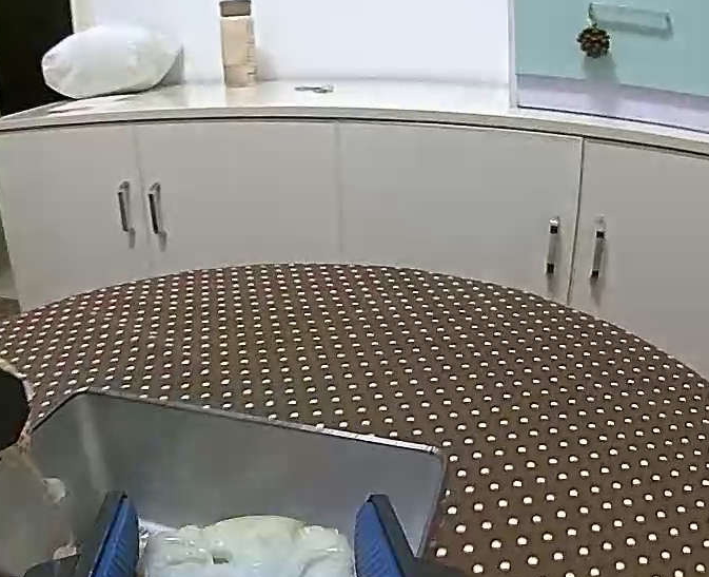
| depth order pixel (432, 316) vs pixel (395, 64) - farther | Pixel (395, 64) |
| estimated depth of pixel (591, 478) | 28cm |
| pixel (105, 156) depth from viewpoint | 113cm |
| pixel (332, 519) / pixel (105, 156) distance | 107cm |
